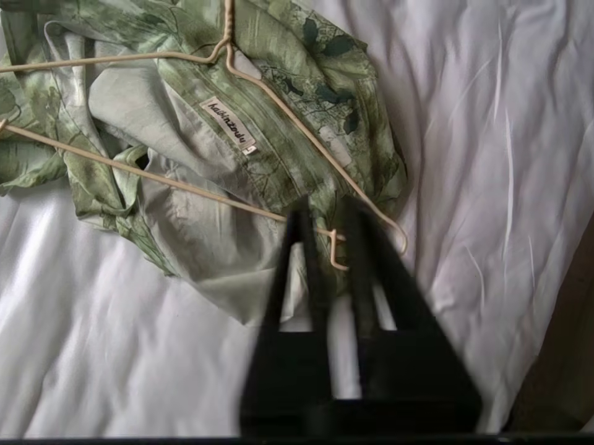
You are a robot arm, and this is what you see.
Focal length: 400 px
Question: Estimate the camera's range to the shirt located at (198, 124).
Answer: 310 mm

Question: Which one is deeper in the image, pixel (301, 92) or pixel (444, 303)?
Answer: pixel (444, 303)

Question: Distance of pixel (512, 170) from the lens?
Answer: 434 mm

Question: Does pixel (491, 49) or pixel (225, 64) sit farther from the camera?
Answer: pixel (491, 49)

